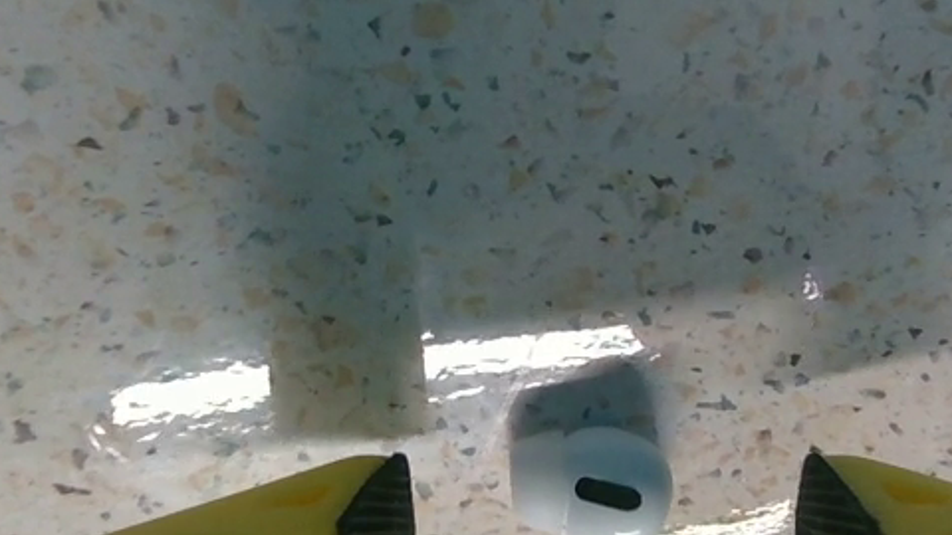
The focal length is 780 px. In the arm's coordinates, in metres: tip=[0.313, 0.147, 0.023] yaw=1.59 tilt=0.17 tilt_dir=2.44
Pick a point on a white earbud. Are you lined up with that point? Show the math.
White earbud: pixel (590, 492)
Going straight down, the gripper lands at: (598, 468)
Error right in the picture ≈ -0.002 m
Error up in the picture ≈ -0.003 m
Picture right, in the arm's axes = (cos(yaw), sin(yaw)) = (cos(1.59), sin(1.59)) = (-0.019, 1.000)
Picture up, in the arm's axes = (-sin(yaw), cos(yaw)) = (-1.000, -0.019)
Move = error right * picture right + error up * picture up = -0.002 * (-0.019, 1.000) + (-0.003) * (-1.000, -0.019) = (0.003, -0.002) m
Goal = tip + move = (0.313, 0.147) + (0.003, -0.002) = (0.316, 0.145) m
Length of the move = sqrt(0.003^2 + (-0.002)^2) = 0.004 m
Lined up (within 0.02 m)? 0.004 < 0.02, so yes
